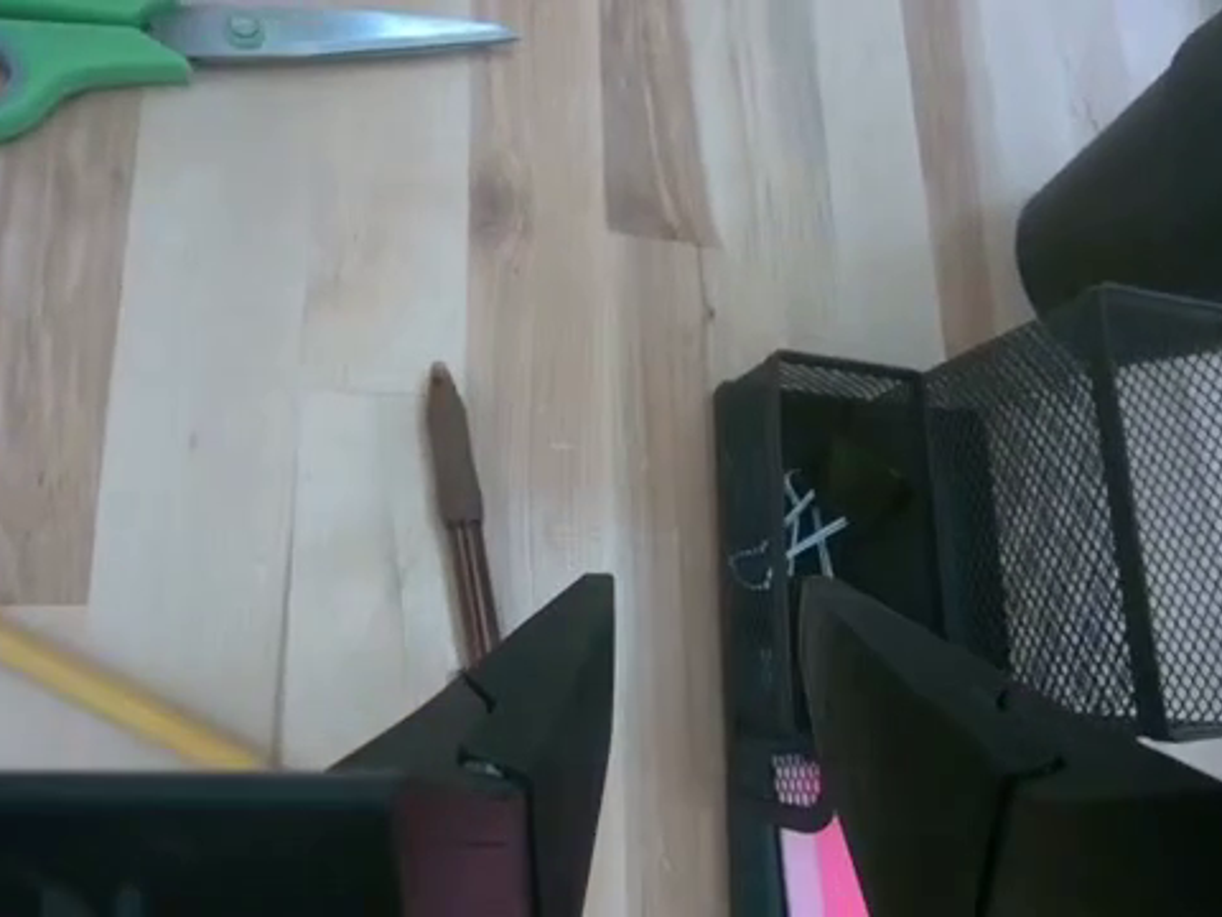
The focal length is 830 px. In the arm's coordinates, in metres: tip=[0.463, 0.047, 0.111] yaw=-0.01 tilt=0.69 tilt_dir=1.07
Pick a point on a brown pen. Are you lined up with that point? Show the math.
Brown pen: pixel (456, 513)
Spot straight below the gripper: (504, 634)
Error right in the image: about -0.014 m
Error up in the image: about 0.032 m
Image right, in the arm's axes = (cos(yaw), sin(yaw)) = (cos(-0.01), sin(-0.01)) = (1.000, -0.010)
Image up, in the arm's axes = (-sin(yaw), cos(yaw)) = (0.010, 1.000)
Move = error right * image right + error up * image up = -0.014 * (1.000, -0.010) + 0.032 * (0.010, 1.000) = (-0.014, 0.032) m
Goal = tip + move = (0.463, 0.047) + (-0.014, 0.032) = (0.449, 0.079) m
Distance to move = sqrt((-0.014)^2 + 0.032^2) = 0.035 m
Lined up (within 0.02 m)? 0.035 >= 0.02, so no
